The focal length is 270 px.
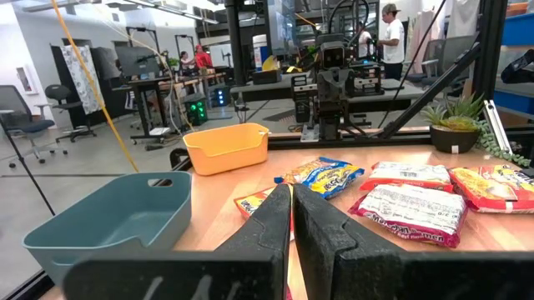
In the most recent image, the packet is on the right.
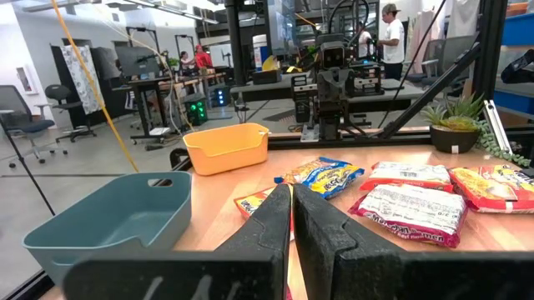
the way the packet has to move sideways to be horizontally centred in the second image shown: left.
